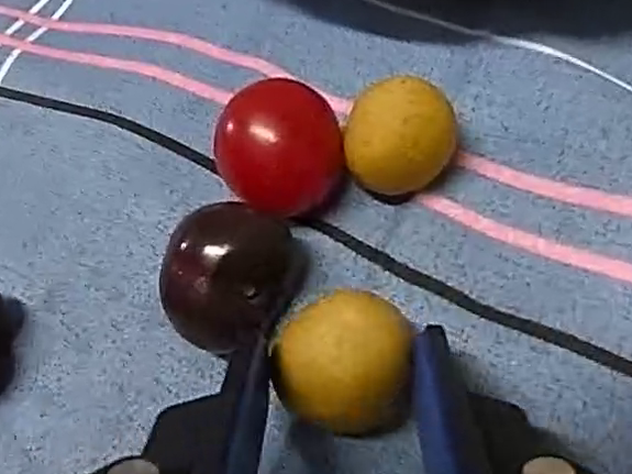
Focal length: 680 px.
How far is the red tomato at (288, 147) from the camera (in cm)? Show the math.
True size: about 3.0 cm
Opposite edges: (212, 147), (343, 147)
Size in the image = 343 - 212 = 131 px
Depth = focal length * true size / size in the image = 680 * 3.0 / 131 = 15.6 cm
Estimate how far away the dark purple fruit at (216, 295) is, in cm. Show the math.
True size: about 3.1 cm
Opposite edges: (192, 344), (258, 213)
Size in the image = sqrt((258 - 192)^2 + (344 - 213)^2) = 147 px
Depth = focal length * true size / size in the image = 680 * 3.1 / 147 = 14.3 cm
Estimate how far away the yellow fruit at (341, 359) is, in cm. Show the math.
True size: about 2.7 cm
Opposite edges: (335, 434), (347, 289)
Size in the image = sqrt((347 - 335)^2 + (434 - 289)^2) = 145 px
Depth = focal length * true size / size in the image = 680 * 2.7 / 145 = 12.7 cm
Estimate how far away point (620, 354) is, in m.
0.124
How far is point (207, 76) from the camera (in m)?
0.193
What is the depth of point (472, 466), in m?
0.083
